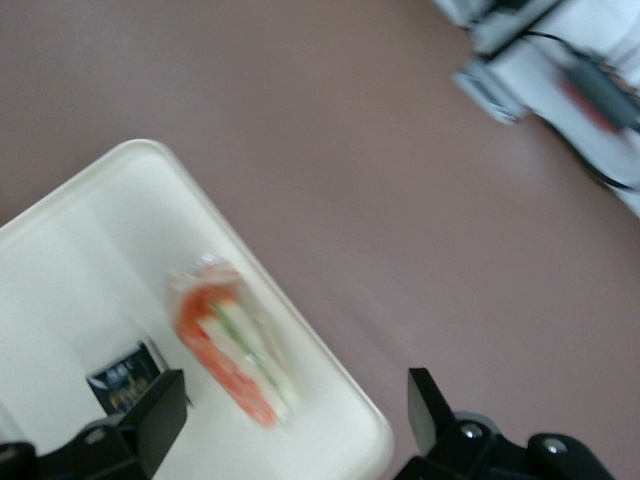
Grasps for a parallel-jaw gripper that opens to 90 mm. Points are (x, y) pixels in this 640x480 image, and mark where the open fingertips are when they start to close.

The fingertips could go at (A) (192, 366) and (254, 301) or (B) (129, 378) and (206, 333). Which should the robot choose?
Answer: A

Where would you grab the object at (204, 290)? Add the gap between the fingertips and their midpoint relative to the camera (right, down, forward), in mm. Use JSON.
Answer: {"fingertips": [[185, 375], [268, 300]], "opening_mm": 82, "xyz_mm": [-74, 74, 293]}

